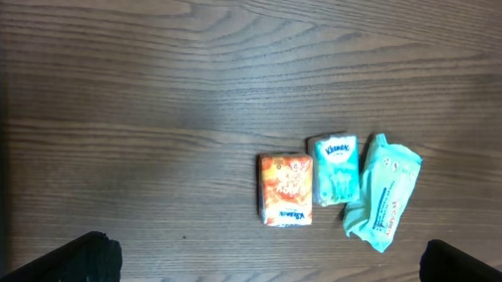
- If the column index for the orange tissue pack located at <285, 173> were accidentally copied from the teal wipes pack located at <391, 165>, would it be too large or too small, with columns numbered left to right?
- Too large
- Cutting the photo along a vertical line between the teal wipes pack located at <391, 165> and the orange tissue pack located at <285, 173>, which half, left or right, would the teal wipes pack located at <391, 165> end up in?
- Right
